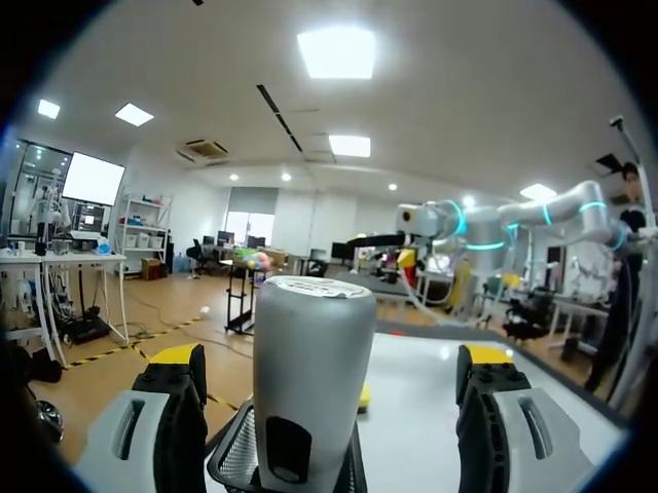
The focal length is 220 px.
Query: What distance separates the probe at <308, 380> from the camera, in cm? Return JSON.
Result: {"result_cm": 6.3}
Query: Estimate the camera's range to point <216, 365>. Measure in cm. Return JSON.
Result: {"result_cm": 135.9}
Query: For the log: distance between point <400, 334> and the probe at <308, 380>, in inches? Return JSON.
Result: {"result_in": 23.0}
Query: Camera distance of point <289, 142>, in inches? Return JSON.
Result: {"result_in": 123.6}
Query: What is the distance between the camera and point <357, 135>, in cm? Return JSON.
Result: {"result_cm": 275.2}
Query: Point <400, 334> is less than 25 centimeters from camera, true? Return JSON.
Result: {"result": false}
